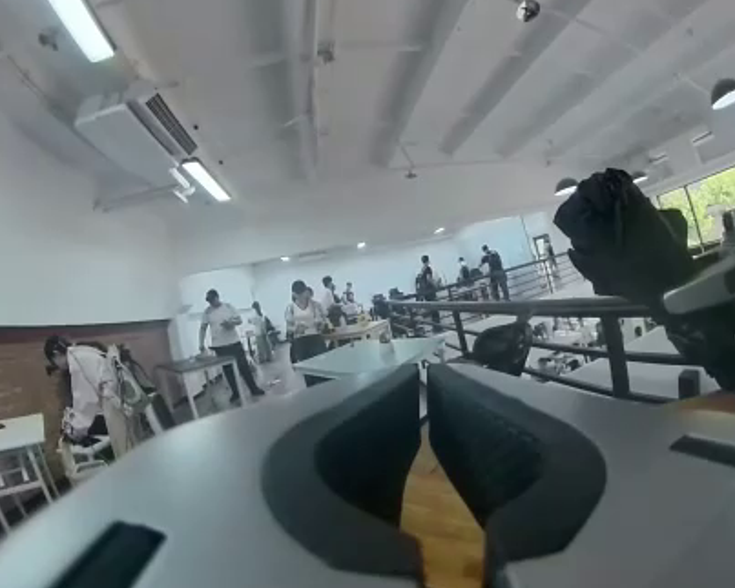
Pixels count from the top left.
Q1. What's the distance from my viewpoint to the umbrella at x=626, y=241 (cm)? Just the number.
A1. 17.0

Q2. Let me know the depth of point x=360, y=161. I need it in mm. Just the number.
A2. 4246

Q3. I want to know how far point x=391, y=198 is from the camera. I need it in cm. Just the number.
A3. 438.6

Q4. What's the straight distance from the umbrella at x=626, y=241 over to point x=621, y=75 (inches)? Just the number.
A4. 187.2

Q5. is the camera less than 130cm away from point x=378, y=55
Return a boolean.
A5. false

